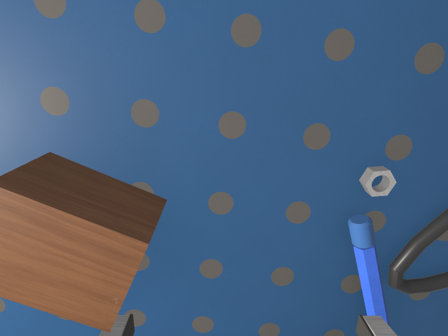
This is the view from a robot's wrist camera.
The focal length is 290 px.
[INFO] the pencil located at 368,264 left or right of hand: Right
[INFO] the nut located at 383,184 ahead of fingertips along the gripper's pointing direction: 0.3 in
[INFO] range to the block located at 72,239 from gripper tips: 2.9 in
